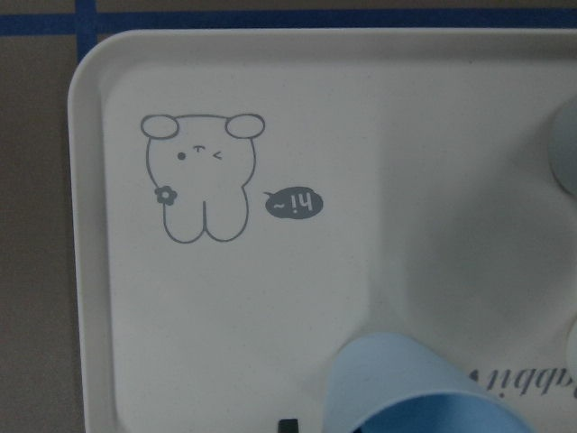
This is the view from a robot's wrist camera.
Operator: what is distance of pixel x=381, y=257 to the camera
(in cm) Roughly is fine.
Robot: 21 cm
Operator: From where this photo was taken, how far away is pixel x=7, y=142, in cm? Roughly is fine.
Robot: 21 cm
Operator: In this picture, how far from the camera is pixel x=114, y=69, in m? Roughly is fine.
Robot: 0.20 m
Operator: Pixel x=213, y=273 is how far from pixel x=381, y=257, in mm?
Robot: 85 mm
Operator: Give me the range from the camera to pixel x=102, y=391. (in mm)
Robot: 212 mm
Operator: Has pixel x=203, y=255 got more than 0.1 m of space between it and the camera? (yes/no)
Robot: yes
